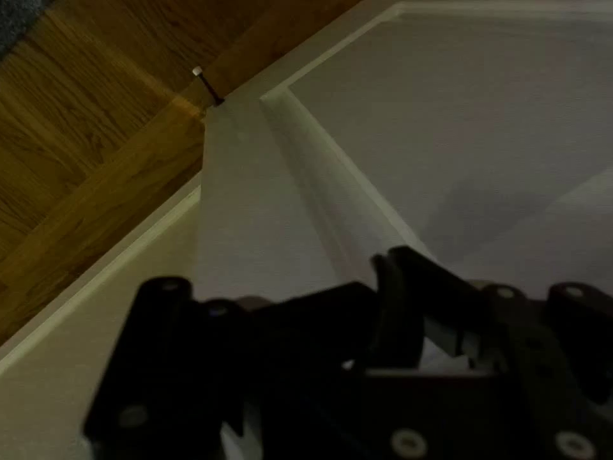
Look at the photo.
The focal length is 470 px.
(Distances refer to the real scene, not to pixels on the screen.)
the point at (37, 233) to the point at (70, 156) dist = 194 mm
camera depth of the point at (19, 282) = 1029 mm
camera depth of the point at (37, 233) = 988 mm
